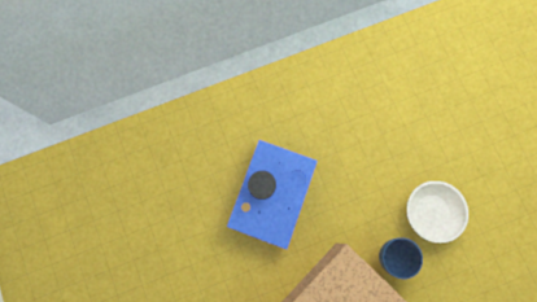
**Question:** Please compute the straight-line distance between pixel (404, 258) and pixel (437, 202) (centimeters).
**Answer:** 12.1 cm.

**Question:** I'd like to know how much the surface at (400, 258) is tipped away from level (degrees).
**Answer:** 0 deg.

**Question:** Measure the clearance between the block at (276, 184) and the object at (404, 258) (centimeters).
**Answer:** 15.6 cm.

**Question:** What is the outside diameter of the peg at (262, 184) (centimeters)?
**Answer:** 5.1 cm.

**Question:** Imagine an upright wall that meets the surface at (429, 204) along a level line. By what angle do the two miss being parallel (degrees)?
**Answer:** 90 deg.

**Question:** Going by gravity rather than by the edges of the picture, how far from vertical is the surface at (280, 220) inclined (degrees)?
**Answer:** 90 deg.

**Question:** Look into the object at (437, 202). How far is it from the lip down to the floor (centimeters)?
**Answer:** 2.6 cm.

